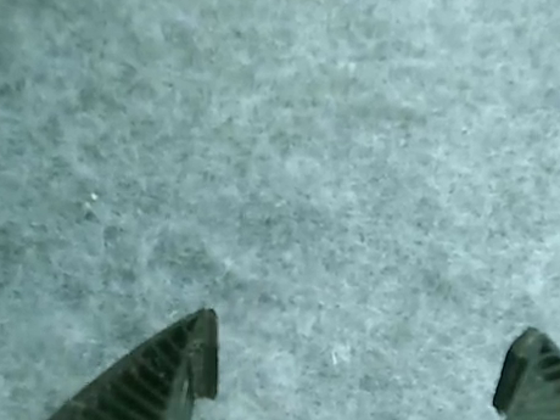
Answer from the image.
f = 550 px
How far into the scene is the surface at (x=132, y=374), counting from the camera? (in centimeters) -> I'd say 9.7 cm.
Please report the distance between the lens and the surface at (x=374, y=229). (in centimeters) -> Roughly 13.6 cm.
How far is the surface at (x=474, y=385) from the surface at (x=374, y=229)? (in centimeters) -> ~4.7 cm
